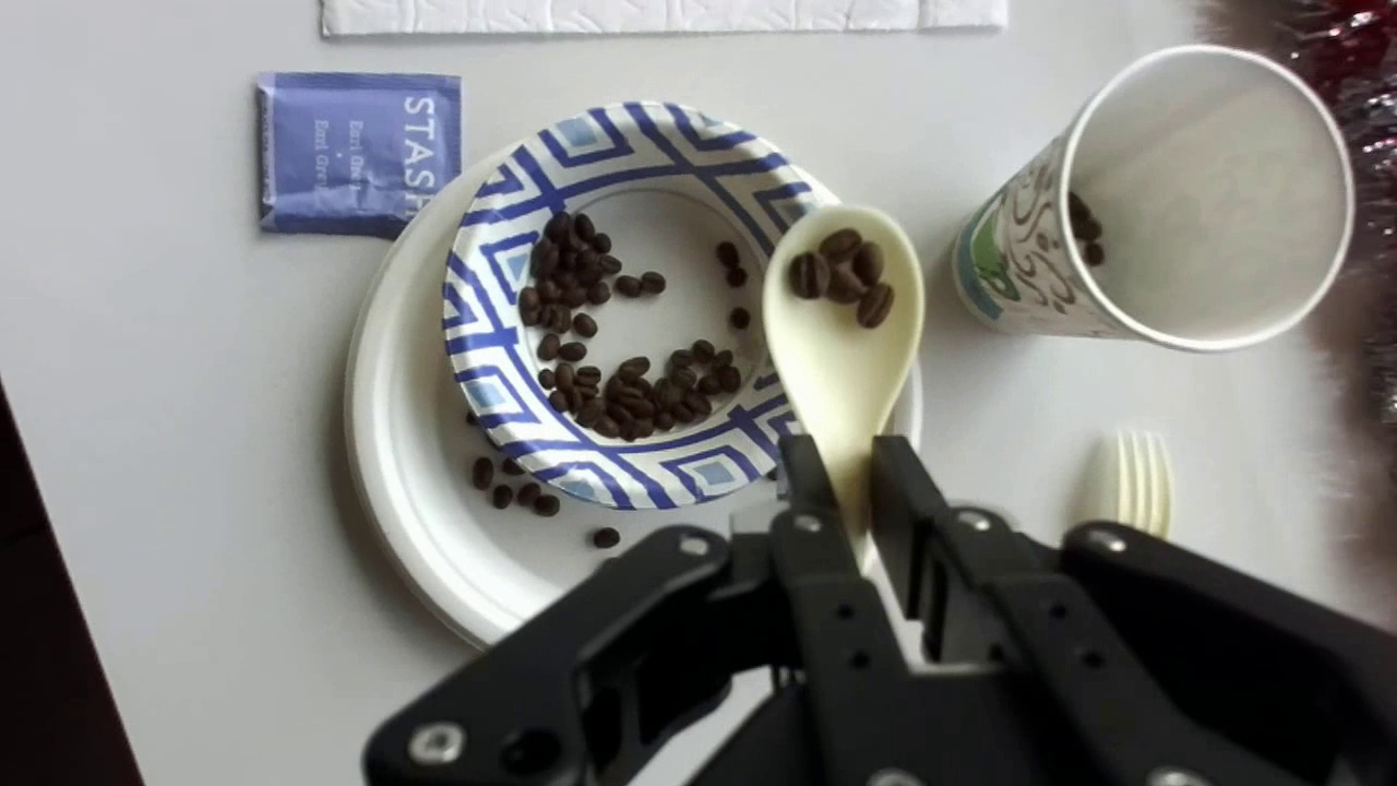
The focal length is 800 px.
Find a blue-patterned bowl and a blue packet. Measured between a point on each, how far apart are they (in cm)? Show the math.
Blue-patterned bowl: at (655, 146), depth ≈ 30.3 cm
Blue packet: at (361, 153), depth ≈ 31.4 cm
Gap across the image ≈ 11.6 cm
Depth gap = 31.4 - 30.3 = 1.1 cm
Distance = √(gap across the image² + depth gap²) = √(11.6² + 1.1²) = 11.7 cm
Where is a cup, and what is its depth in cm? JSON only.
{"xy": [1180, 206], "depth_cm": 29.5}
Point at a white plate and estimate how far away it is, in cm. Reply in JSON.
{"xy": [414, 490], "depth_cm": 31.3}
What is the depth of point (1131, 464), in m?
0.346
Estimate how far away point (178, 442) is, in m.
0.318
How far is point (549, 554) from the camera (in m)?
0.327
